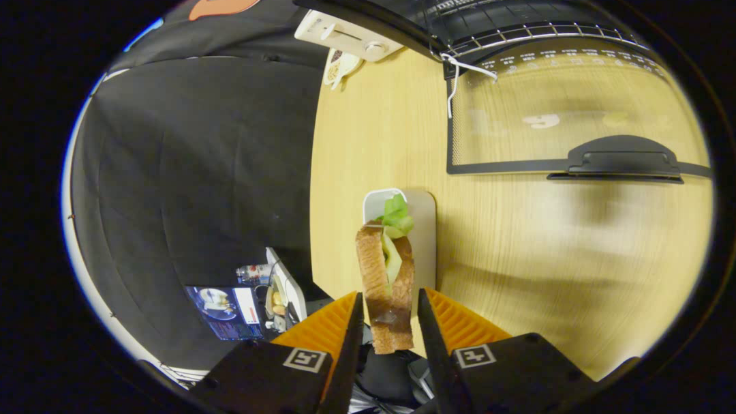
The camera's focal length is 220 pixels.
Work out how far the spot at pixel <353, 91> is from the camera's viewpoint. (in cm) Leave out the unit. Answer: 37
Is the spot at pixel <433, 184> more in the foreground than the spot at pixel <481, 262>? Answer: No.
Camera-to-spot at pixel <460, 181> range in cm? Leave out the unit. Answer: 20
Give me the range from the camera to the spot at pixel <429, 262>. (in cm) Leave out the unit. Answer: 22
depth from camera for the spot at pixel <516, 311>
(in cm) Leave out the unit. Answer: 14
